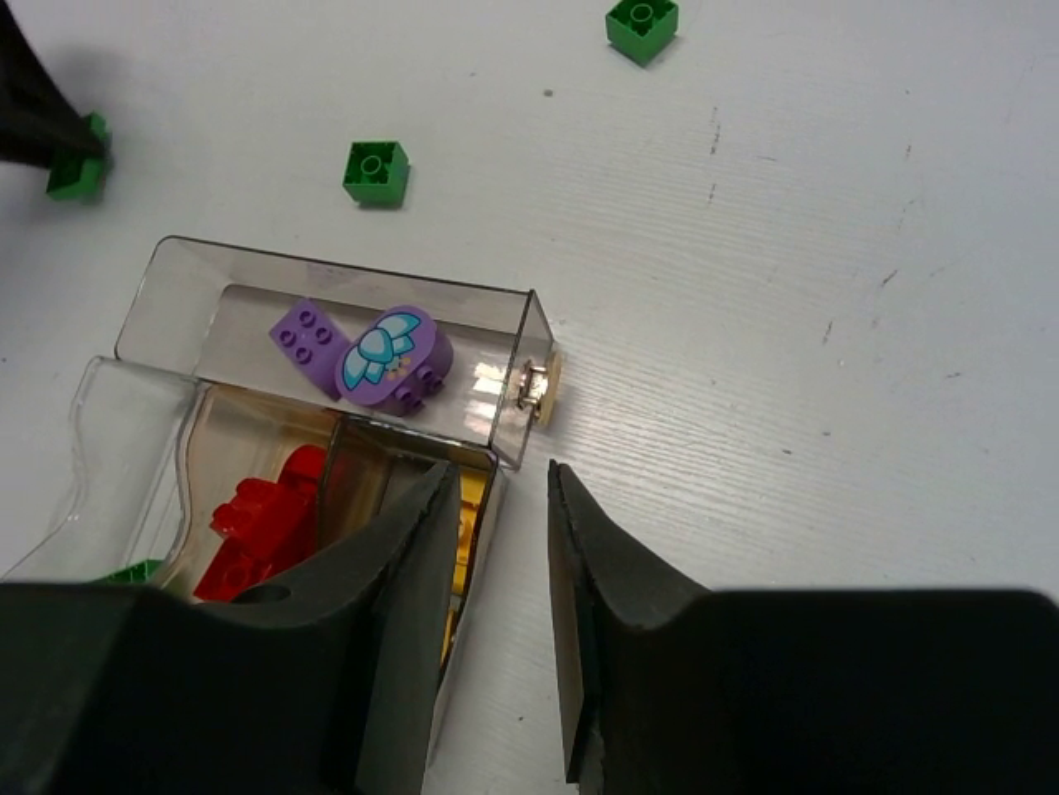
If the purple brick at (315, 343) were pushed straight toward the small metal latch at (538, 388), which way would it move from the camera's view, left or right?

right

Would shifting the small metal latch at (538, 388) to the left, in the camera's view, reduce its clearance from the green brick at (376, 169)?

yes

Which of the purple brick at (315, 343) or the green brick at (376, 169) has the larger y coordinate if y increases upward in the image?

the green brick

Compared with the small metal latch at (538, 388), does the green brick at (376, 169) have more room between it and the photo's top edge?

no

